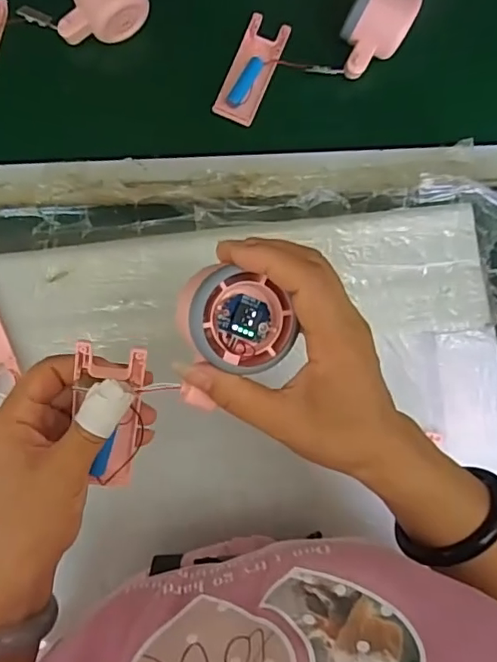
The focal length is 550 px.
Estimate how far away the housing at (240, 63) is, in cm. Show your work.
Edge pixels: (285, 24), (240, 125)
Real span ≈ 10.5 cm
Span in the image = √((285 - 240)² + (125 - 24)²) = 111 px
Depth = focal length × real span / span in the image = 550 × 10.5 / 111 = 52.0 cm
